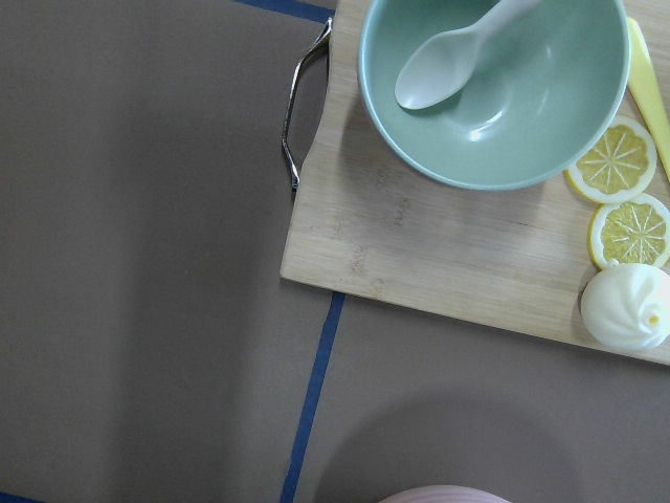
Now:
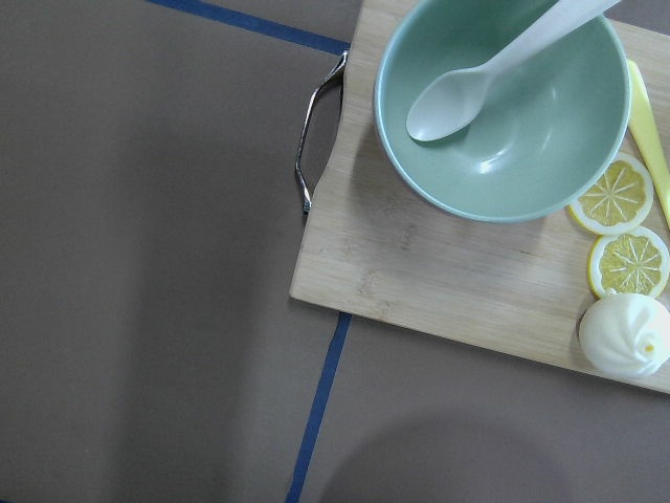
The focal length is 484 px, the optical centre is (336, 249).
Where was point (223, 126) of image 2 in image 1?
[205, 102]
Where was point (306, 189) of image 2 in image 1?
[293, 164]
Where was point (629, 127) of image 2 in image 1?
[629, 86]
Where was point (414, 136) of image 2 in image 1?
[403, 104]
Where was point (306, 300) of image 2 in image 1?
[297, 280]
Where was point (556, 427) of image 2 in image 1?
[559, 403]
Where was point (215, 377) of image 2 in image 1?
[207, 362]
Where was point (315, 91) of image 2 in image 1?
[300, 62]
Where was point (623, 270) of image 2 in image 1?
[626, 240]
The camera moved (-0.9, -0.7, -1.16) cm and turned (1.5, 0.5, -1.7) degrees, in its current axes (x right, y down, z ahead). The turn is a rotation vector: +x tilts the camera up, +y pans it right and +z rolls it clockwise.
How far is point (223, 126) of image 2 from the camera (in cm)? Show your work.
In image 1: (205, 102)
Lens distortion: small
Corrected for the turn = (205, 102) rotated by (-1.5, -0.5, 1.7) degrees = (206, 112)
Disparity in x = 206 - 223 = -17 px
Pixels from centre = 206 - 336 = -130 px
Depth = (focal length * move right - pixels from centre * move ahead) / disparity = (484 * (-0.9) - (-130) * (-1.16)) / (-17) = (-435.6 - 150.8) / (-17) = -586.4 / (-17) = 34.5 cm
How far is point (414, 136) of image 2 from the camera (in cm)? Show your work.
In image 1: (403, 104)
Lens distortion: small
Corrected for the turn = (403, 104) rotated by (-1.5, -0.5, 1.7) degrees = (402, 120)
Disparity in y = 120 - 136 = -16 px
Pixels from centre = 120 - 249 = -129 px
Depth = (focal length * move down - pixels from centre * move ahead) / disparity = (484 * (-0.7) - (-129) * (-1.16)) / (-16) = (-338.8 - 149.64) / (-16) = -488.44 / (-16) = 30.5 cm
